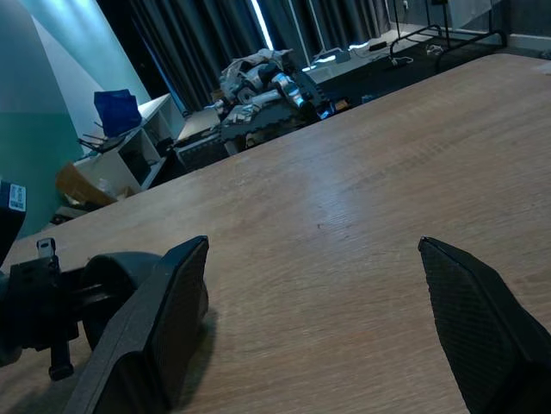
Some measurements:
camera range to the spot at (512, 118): 31.7 centimeters
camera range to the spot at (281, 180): 39.0 centimeters
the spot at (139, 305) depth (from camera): 7.5 centimeters
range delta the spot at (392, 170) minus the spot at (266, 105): -132.3 centimeters
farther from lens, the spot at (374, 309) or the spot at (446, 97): the spot at (446, 97)
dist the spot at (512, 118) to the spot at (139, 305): 35.8 centimeters
